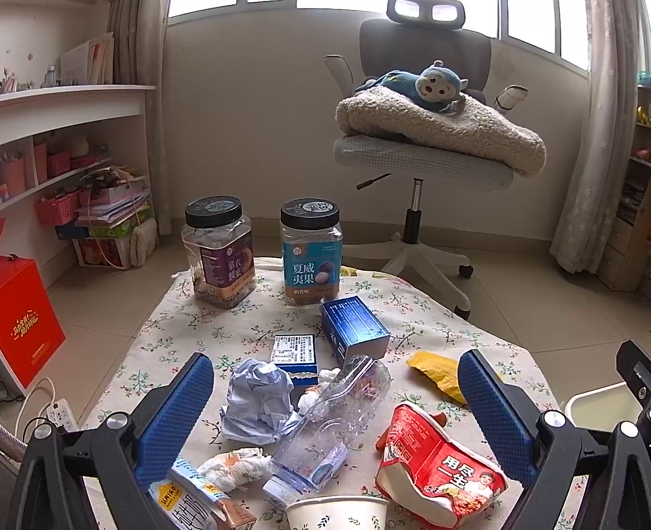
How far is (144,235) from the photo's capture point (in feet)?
3.693

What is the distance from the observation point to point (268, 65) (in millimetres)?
1071

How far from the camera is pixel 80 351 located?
0.685 m

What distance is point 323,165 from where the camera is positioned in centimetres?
127.2

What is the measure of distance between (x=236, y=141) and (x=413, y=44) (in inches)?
32.82

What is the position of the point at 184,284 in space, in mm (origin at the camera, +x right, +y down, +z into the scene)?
(-271, 37, 547)

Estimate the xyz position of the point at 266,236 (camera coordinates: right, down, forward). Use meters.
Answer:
(-0.274, -0.132, 1.411)

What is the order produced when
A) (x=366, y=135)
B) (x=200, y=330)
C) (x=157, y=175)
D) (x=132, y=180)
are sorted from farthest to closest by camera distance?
(x=157, y=175) → (x=132, y=180) → (x=366, y=135) → (x=200, y=330)

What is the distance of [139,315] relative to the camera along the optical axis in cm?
88.0

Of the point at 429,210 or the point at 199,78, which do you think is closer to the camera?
the point at 199,78

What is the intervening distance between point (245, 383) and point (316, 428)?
0.081 meters

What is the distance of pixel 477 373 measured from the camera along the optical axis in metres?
0.092

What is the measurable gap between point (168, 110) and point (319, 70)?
693mm

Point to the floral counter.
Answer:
(442,325)

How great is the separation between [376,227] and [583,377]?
1064mm

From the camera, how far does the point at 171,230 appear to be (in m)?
1.350

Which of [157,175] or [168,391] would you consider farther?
[157,175]

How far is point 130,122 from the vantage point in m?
1.056
